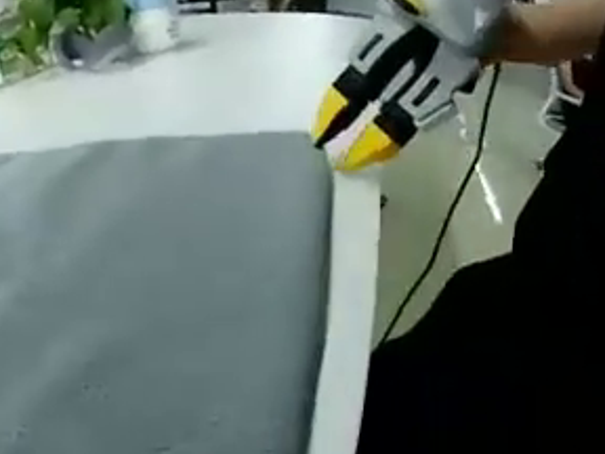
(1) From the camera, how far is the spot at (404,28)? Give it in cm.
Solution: About 28.9 centimetres from the camera.
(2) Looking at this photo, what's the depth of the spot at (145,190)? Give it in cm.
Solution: 28.0 centimetres or so.
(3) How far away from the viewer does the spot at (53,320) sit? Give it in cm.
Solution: That's 17.3 centimetres.
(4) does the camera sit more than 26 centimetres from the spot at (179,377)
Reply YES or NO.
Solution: NO
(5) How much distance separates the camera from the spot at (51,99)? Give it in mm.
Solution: Approximately 568 millimetres.
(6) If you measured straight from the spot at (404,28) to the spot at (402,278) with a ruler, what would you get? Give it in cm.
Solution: 136.6 centimetres
